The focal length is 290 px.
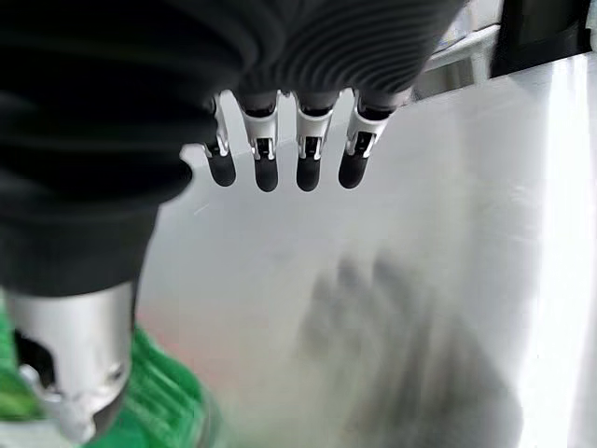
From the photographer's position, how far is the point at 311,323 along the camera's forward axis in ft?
0.750

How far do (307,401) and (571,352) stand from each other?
14.8 cm

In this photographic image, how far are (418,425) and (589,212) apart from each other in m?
0.179

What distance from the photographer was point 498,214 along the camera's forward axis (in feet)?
0.717

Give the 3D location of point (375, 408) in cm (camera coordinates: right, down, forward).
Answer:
(5.3, 10.0, 17.4)

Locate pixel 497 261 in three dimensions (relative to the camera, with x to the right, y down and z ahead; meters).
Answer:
(0.143, 0.016, 0.198)

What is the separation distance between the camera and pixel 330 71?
0.249ft

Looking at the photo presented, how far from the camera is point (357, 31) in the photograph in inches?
2.47

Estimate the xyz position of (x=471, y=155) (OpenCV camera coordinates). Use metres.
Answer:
(0.171, -0.076, 0.270)

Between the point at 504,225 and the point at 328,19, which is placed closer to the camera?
the point at 328,19

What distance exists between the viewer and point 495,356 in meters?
0.166

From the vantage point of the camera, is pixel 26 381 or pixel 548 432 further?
pixel 548 432

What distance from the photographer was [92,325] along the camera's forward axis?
0.062 metres

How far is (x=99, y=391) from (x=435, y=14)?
110 mm

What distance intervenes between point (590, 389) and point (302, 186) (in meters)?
0.181

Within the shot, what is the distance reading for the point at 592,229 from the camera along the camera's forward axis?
0.610 feet

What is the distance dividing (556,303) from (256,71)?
20.6cm

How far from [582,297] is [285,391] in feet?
0.612

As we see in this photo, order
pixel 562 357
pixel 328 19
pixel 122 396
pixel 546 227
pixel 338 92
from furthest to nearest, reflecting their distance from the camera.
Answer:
pixel 546 227, pixel 562 357, pixel 338 92, pixel 122 396, pixel 328 19

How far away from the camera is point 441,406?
16.1cm

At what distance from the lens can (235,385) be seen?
21.9cm

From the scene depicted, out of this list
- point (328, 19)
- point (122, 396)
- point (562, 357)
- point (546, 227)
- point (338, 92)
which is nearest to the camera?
point (328, 19)

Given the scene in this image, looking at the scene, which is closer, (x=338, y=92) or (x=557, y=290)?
(x=338, y=92)
